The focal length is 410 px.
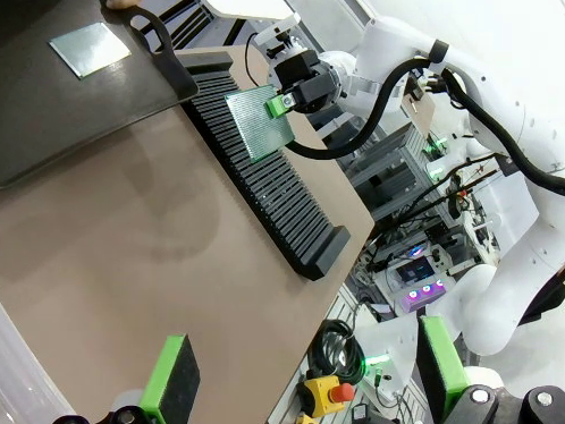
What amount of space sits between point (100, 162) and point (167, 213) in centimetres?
12.2

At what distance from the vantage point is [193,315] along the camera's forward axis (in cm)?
53.1

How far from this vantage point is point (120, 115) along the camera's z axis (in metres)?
0.54

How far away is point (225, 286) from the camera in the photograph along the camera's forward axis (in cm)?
60.2

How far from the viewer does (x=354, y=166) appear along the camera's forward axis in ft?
9.00

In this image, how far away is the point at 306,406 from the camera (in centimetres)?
77.5

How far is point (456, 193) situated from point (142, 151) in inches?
95.13

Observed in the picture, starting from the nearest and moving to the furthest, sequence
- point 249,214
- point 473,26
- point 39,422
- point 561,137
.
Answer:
point 39,422, point 561,137, point 249,214, point 473,26

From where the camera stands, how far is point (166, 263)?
0.54 meters

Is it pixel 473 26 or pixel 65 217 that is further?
pixel 473 26

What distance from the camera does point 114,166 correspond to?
1.772 feet

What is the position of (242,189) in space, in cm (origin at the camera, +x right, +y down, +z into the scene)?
(-7.1, -3.9, 72.7)

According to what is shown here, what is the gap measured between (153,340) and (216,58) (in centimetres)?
58.8

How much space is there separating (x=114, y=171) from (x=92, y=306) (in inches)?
7.81

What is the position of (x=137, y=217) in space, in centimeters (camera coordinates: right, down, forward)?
(-19.6, 0.6, 53.6)

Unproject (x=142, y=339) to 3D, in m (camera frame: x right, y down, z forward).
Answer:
(-0.168, 0.151, 0.455)

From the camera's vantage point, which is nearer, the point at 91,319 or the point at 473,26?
the point at 91,319

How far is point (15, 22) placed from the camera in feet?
1.50

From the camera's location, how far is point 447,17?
2.84m

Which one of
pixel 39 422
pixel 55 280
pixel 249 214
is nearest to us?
pixel 39 422

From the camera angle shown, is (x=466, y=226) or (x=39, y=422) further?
(x=466, y=226)

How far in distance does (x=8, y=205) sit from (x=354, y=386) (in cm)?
81.9

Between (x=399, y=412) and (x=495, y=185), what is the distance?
8.580 feet
